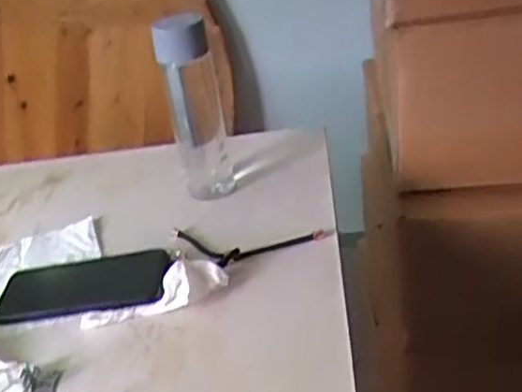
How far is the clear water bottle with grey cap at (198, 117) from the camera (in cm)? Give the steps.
Edges: (173, 15), (218, 197)
Real size ≈ 20.8 cm
Size in the image = √((218 - 173)² + (197 - 15)²) = 187 px
Focal length ≈ 680 px
Distance from the camera = focal length · real size / size in the image = 680 · 20.8 / 187 = 75.6 cm
